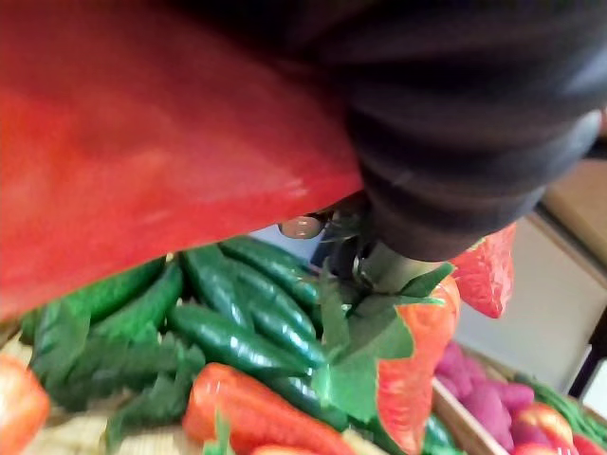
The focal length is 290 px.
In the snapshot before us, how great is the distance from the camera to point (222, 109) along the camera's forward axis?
2.54 inches

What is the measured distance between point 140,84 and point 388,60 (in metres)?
0.060

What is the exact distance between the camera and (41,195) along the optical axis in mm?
65

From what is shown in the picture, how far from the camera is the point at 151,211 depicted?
78mm

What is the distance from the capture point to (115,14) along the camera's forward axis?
0.201ft

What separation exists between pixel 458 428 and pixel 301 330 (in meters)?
0.184

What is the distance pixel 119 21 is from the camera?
0.062 m

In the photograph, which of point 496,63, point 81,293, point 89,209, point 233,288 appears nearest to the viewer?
point 496,63

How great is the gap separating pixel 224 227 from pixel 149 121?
35 mm

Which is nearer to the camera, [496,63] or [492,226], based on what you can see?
[496,63]

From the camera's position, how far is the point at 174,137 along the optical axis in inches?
2.94

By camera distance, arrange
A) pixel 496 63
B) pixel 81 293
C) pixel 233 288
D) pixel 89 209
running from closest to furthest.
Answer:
pixel 496 63
pixel 89 209
pixel 81 293
pixel 233 288

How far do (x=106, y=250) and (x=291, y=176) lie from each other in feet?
0.178

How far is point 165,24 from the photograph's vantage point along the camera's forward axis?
66mm

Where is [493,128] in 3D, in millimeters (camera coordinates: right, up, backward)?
(34, 20, -53)

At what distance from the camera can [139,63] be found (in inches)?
2.65

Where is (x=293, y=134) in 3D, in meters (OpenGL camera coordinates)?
(-0.004, 0.025, -0.069)

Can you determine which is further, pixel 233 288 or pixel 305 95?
pixel 233 288

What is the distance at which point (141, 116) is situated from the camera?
0.232 feet

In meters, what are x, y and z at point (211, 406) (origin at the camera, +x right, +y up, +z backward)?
(-0.053, -0.088, -0.151)

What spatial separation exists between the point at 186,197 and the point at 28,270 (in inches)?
1.61

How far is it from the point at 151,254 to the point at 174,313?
139 millimetres
